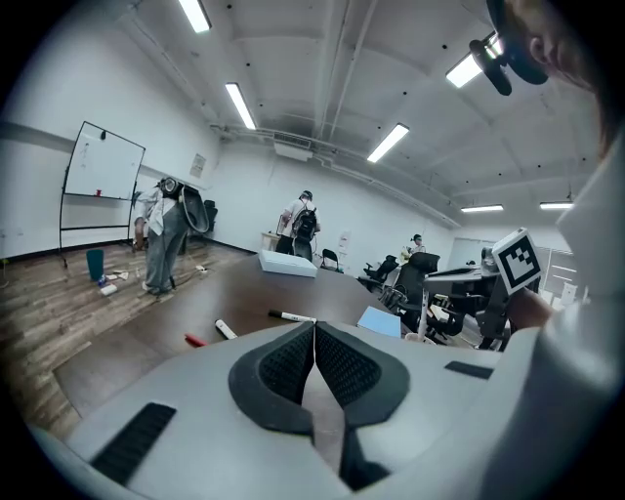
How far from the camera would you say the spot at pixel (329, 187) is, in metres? roughly 3.88 metres
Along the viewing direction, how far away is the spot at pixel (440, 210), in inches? roughly 151 inches
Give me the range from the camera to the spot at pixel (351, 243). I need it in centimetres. roughly 404 centimetres
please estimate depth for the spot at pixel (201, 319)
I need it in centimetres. roughly 27 centimetres
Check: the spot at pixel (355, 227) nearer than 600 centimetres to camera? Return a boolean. true
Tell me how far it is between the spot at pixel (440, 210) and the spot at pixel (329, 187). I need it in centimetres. roughly 373 centimetres
